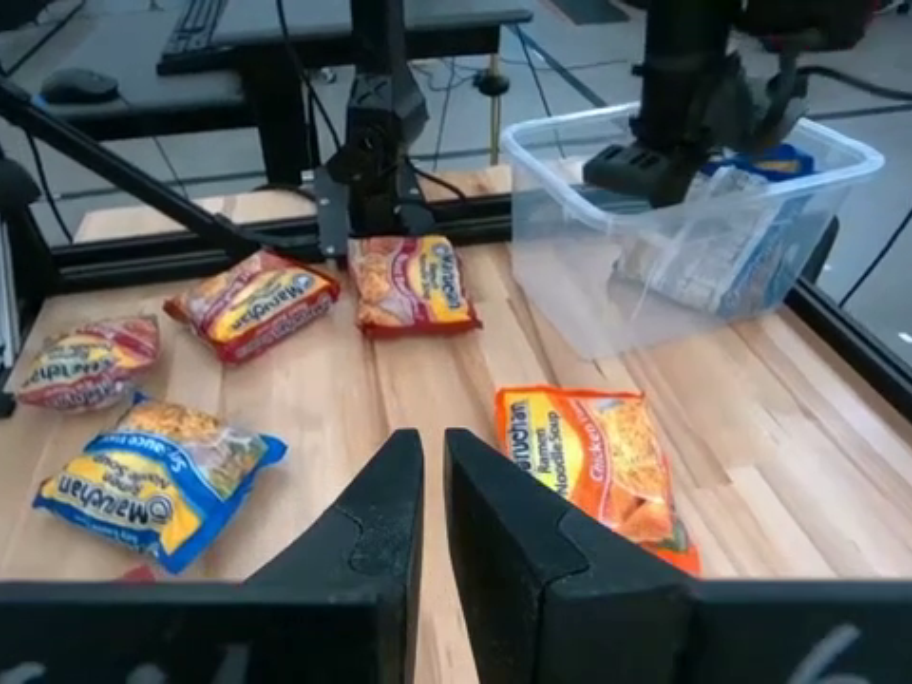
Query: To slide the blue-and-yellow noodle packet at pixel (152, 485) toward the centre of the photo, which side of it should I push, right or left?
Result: left
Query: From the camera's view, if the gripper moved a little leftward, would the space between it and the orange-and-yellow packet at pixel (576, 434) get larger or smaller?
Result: larger
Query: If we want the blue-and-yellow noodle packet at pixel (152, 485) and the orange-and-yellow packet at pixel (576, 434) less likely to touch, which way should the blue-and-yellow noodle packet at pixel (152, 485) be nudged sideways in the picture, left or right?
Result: left
